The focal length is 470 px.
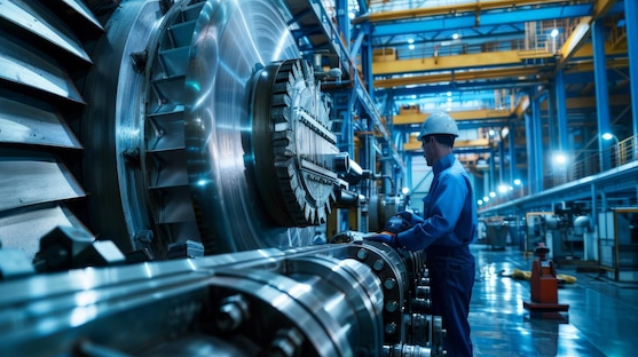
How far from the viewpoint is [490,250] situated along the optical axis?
1804cm

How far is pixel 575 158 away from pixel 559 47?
4.90 meters

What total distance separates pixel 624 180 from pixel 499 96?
12.1m

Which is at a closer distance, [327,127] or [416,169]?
[327,127]

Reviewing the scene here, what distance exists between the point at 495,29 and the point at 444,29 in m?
3.19

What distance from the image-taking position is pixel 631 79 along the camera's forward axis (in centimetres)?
997

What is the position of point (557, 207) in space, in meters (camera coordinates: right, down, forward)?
(5.72, 0.70, 11.53)

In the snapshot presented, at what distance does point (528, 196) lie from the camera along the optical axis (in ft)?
58.6

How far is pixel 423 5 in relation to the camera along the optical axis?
13.7 meters

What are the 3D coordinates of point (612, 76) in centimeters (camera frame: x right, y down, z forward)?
(925, -324, 1518)

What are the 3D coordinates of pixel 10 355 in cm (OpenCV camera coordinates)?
(-27, 15, 41)

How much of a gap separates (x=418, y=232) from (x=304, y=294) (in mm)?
1601

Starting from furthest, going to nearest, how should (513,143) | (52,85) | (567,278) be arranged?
(513,143), (567,278), (52,85)

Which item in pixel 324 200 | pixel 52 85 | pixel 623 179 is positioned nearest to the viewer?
pixel 52 85

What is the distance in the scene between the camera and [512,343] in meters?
3.99

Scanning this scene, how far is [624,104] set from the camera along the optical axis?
56.6 feet

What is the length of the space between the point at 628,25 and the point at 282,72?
1063cm

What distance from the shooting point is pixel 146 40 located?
1750mm

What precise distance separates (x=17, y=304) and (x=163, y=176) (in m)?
1.25

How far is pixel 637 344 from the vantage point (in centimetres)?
401

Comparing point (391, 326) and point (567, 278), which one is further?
point (567, 278)

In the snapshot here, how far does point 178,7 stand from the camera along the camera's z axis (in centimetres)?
186
